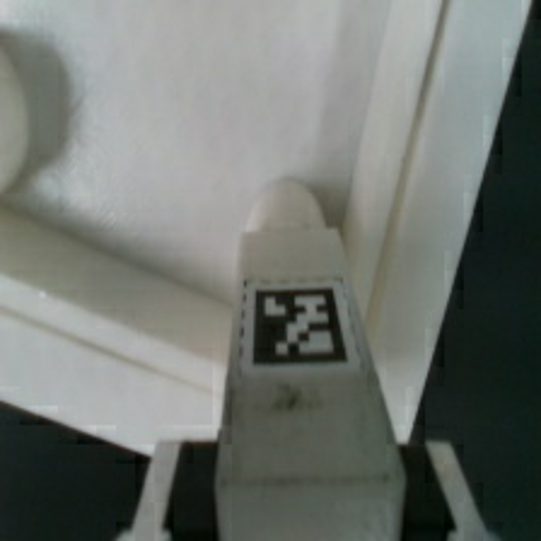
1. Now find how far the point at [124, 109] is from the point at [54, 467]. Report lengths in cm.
~10.4 cm
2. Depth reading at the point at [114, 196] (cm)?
~14.1 cm
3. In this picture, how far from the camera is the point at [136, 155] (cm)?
~13.8 cm
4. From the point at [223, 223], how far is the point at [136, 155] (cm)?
~3.4 cm
